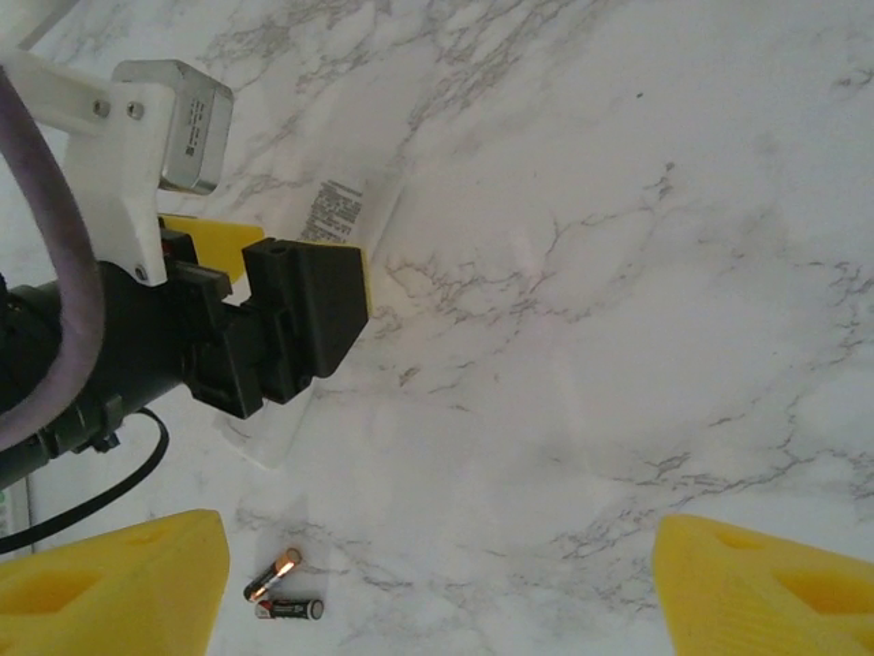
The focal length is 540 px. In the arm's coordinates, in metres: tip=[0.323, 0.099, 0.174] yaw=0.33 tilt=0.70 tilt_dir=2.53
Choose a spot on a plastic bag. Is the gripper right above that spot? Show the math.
Plastic bag: pixel (331, 212)
Going straight down, the gripper lands at: (606, 453)
Offset right in the picture ≈ -0.133 m
Offset up in the picture ≈ 0.123 m
Picture right, in the arm's axes = (cos(yaw), sin(yaw)) = (cos(0.33), sin(0.33)) = (0.946, 0.324)
Picture up, in the arm's axes = (-sin(yaw), cos(yaw)) = (-0.324, 0.946)
Move = offset right · picture right + offset up · picture up = -0.133 · (0.946, 0.324) + 0.123 · (-0.324, 0.946) = (-0.166, 0.073) m
New position = tip + move = (0.323, 0.099) + (-0.166, 0.073) = (0.157, 0.172) m
Distance to move = √((-0.166)² + 0.073²) = 0.181 m
Lined up (within 0.02 m)? 0.181 ≥ 0.02, so no
